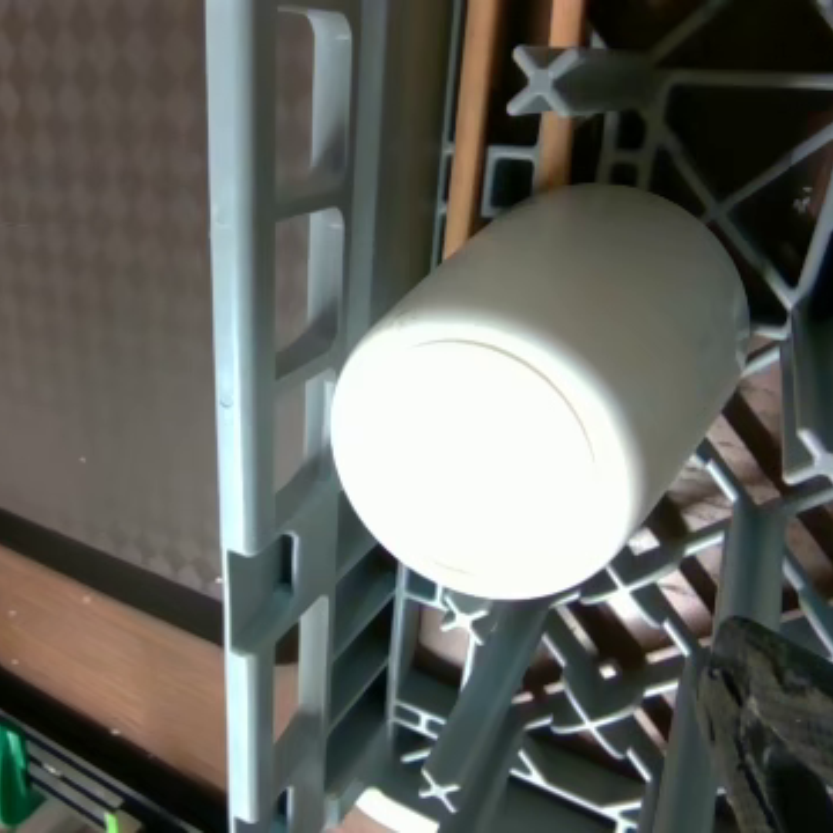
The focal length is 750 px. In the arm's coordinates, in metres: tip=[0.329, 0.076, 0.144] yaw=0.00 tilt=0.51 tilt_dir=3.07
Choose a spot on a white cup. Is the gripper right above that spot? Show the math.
White cup: pixel (535, 394)
Where the gripper would land: (450, 519)
Error right in the image ≈ 0.013 m
Error up in the image ≈ 0.026 m
Image right, in the arm's axes = (cos(yaw), sin(yaw)) = (cos(0.00), sin(0.00)) = (1.000, 0.000)
Image up, in the arm's axes = (-sin(yaw), cos(yaw)) = (0.000, 1.000)
Move = error right * image right + error up * image up = 0.013 * (1.000, 0.000) + 0.026 * (0.000, 1.000) = (0.013, 0.026) m
Goal = tip + move = (0.329, 0.076) + (0.013, 0.026) = (0.342, 0.102) m
Distance to move = sqrt(0.013^2 + 0.026^2) = 0.029 m
Lined up (within 0.02 m)? 0.029 >= 0.02, so no
